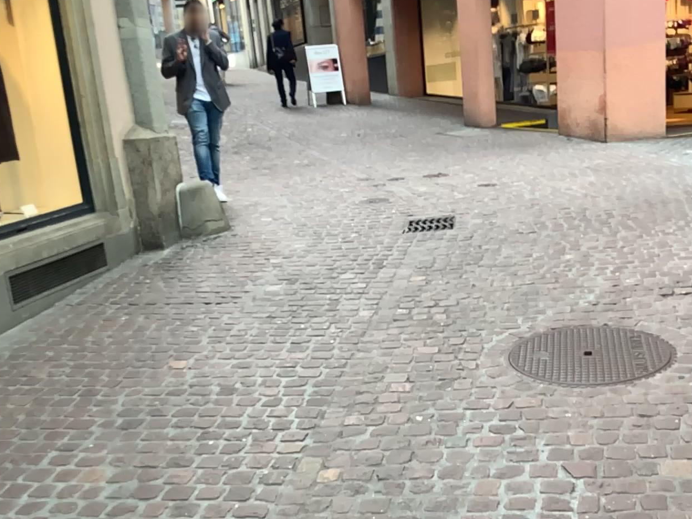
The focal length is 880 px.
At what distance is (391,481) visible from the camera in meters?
2.87

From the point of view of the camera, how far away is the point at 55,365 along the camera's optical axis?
4.32m

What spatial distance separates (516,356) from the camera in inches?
151

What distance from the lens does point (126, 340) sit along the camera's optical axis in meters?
4.59

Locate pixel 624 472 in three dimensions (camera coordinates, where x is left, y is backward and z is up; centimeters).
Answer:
(-88, -271, -68)

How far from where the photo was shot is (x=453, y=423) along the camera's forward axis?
325 cm

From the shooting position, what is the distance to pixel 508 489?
2.71 metres

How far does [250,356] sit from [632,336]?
1773 mm

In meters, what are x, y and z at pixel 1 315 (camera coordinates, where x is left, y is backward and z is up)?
(1.85, -4.84, -0.30)

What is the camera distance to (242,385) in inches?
151

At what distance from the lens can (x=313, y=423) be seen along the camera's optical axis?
11.1 feet

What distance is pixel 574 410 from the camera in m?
3.20

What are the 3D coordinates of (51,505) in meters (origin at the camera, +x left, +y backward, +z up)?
(0.99, -2.97, -0.83)
